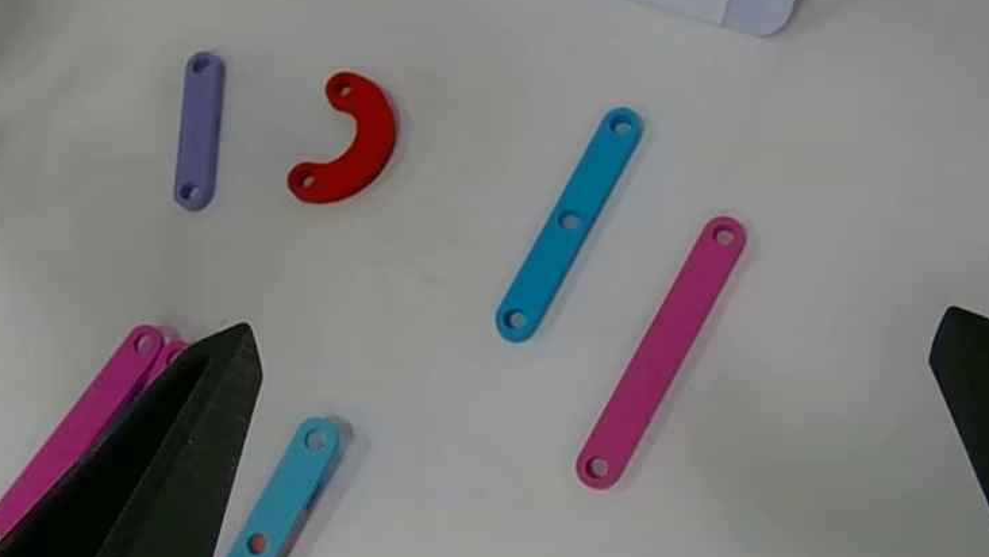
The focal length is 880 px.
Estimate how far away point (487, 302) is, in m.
0.396
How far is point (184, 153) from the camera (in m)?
0.442
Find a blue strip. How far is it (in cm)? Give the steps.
Pixel: (610, 150)
Edges: (507, 338), (632, 111)
Apparent span = sqrt((632 - 507)^2 + (338 - 111)^2) = 259 px
Physical span: about 12.0 cm
Depth = focal length * physical span / apparent span = 880 * 12.0 / 259 = 40.8 cm
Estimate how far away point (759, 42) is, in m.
0.404
